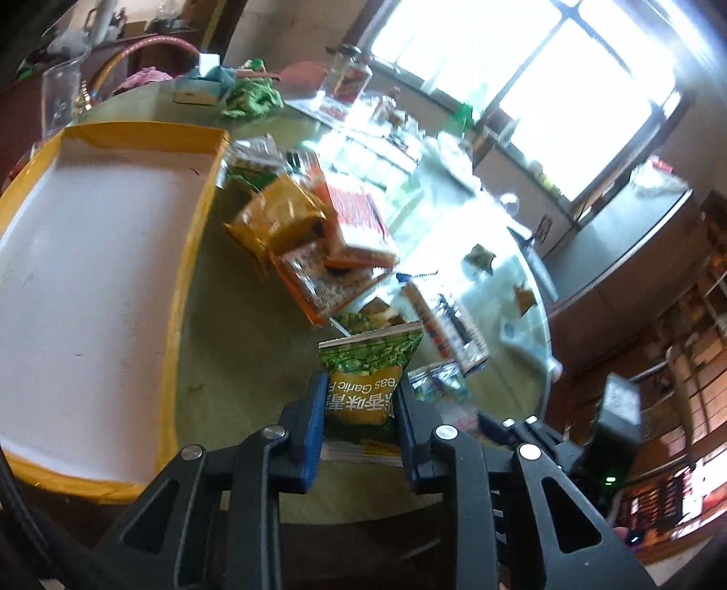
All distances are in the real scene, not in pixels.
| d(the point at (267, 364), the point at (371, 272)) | 11.6 centimetres. |
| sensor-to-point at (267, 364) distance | 20.6 centimetres. |
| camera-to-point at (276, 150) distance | 28.4 centimetres. |
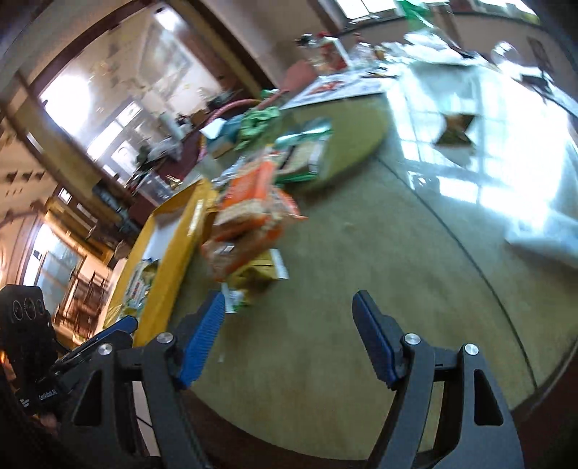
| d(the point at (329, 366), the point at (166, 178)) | 150.4 centimetres. |
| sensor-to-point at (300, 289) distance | 22.2 centimetres. |
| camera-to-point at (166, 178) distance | 129.7 centimetres. |
